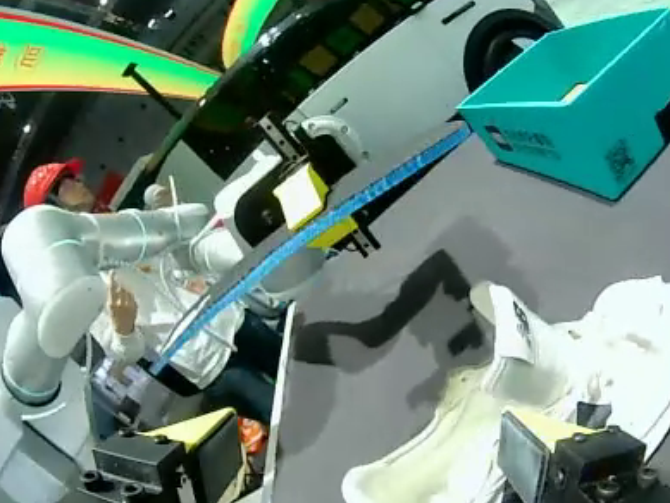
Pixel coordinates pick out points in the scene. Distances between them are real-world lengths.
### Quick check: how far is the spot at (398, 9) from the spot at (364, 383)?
2652 millimeters

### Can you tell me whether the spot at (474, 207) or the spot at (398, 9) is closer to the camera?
the spot at (474, 207)

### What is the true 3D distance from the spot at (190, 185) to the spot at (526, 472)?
2878 millimeters

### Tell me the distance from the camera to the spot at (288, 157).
264 millimeters

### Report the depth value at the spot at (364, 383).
496 millimeters

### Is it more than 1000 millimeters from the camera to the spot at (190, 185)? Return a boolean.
true

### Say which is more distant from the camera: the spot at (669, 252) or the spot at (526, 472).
the spot at (669, 252)

